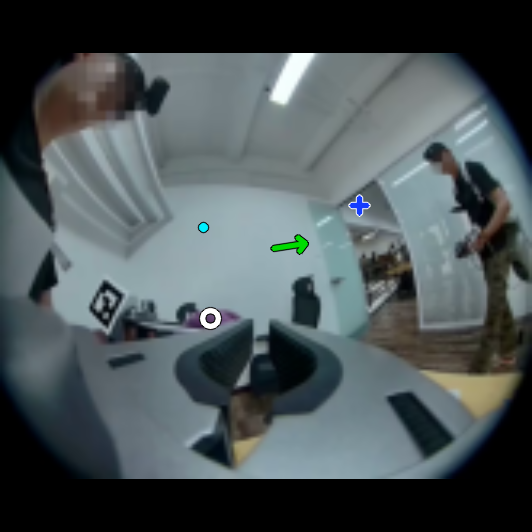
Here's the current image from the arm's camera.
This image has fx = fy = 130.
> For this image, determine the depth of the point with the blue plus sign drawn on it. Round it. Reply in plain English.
That's 7 ft.
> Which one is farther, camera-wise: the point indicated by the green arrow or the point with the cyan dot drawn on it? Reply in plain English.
It's the point indicated by the green arrow.
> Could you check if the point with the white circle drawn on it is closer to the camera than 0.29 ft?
no
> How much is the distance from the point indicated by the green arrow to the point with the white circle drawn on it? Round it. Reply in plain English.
Approximately 5 ft.
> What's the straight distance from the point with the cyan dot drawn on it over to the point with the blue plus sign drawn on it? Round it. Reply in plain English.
10 ft
